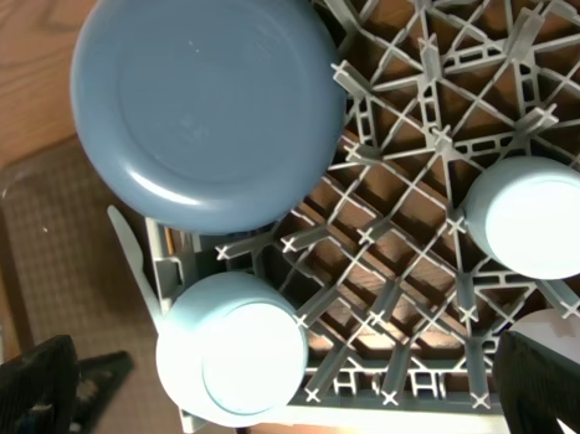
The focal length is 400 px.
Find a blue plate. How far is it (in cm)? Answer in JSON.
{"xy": [209, 98], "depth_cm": 24.7}
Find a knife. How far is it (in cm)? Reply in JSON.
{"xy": [132, 249], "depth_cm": 43.5}
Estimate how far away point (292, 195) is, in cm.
26.3
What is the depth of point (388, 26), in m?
0.317
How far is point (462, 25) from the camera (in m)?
0.286
